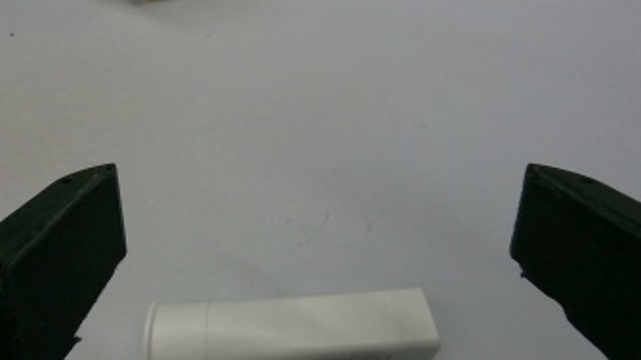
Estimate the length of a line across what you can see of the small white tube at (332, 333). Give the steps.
Physical size ~ 8.8 cm
Edges: (145, 346), (435, 327)
Size in the image = sqrt((435 - 145)**2 + (346 - 327)**2) = 291 px
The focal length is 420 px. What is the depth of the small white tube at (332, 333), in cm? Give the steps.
Distance from the camera = focal length * physical size / size in the image = 420 * 8.8 / 291 = 12.7 cm
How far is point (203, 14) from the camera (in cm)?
31.4
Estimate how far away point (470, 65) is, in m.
0.257
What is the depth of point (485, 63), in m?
0.258
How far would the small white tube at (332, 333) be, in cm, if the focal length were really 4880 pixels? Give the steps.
Distance from the camera = focal length * physical size / size in the image = 4880 * 8.8 / 291 = 147.6 cm
